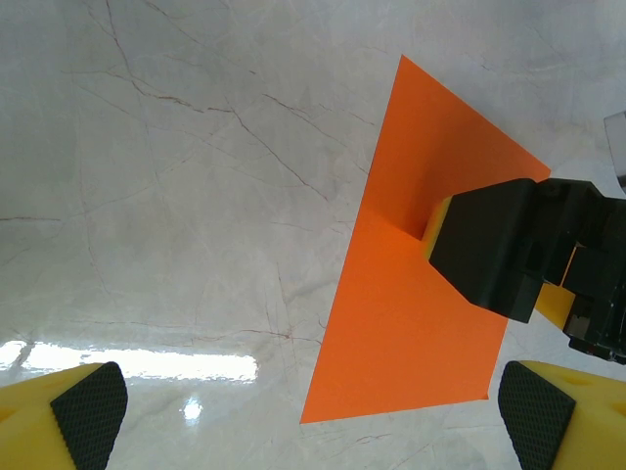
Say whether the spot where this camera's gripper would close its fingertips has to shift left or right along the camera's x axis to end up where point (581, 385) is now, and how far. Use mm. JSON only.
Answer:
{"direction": "right", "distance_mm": 52}

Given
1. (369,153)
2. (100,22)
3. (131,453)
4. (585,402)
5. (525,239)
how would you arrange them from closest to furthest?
(585,402) → (100,22) → (131,453) → (525,239) → (369,153)

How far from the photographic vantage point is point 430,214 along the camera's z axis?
0.23 meters

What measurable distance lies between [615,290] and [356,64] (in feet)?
0.48

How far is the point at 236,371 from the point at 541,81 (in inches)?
11.29

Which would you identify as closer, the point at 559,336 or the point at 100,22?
the point at 100,22

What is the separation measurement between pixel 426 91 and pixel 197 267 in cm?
15.3

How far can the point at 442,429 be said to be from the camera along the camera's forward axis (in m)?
0.28

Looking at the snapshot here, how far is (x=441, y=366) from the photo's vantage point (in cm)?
26.8

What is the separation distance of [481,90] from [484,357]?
7.91 inches

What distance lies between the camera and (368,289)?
209 mm

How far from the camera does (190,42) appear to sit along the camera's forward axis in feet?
0.44

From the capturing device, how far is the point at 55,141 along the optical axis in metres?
0.12

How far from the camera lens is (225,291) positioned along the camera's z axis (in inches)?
6.26

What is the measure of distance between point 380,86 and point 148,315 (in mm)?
148

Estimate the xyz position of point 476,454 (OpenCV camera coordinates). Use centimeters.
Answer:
(14.6, 18.8, 32.7)

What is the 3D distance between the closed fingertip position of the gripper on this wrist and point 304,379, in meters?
0.11

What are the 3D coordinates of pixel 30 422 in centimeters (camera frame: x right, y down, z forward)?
(-4.7, 3.1, 6.4)

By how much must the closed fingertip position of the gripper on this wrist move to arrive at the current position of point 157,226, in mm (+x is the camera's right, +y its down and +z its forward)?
(-55, -39, 46)

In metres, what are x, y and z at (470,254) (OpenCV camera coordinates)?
(0.076, 0.008, 0.179)

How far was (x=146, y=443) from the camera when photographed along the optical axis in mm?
151

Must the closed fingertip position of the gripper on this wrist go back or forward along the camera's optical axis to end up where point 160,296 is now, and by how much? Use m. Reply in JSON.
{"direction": "forward", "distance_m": 0.051}

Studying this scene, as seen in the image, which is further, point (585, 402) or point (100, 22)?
point (100, 22)

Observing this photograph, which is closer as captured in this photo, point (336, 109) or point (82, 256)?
point (82, 256)

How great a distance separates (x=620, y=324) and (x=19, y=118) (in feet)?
0.78

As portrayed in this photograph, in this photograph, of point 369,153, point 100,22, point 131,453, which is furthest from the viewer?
point 369,153

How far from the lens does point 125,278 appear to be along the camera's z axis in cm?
13.5
